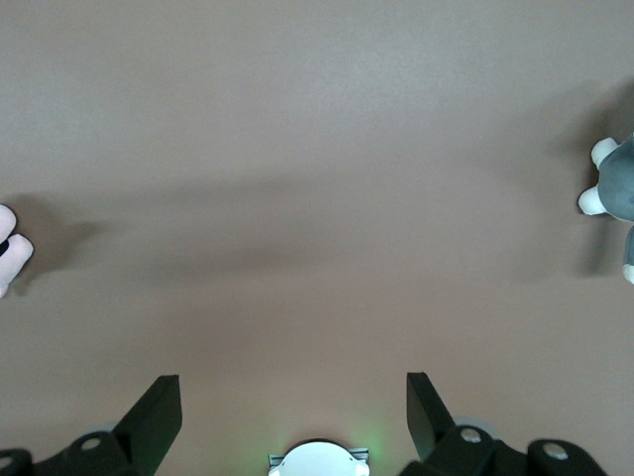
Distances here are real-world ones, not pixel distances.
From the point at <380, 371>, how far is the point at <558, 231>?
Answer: about 36.0 centimeters
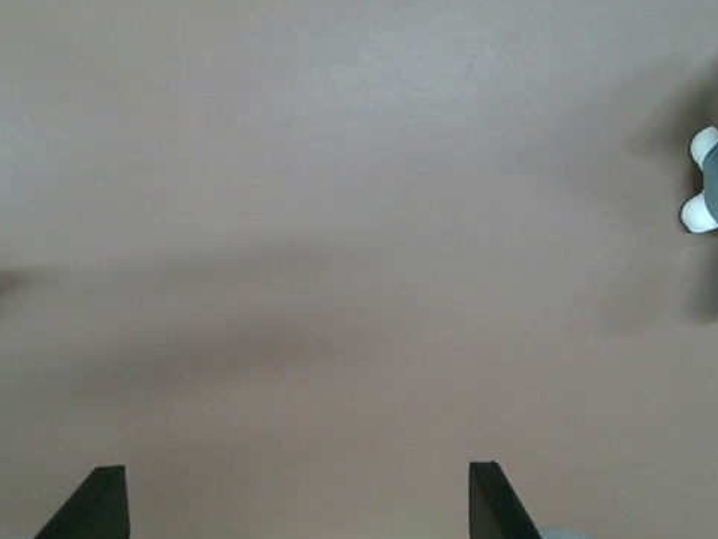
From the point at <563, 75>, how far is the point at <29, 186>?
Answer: about 57.4 centimeters
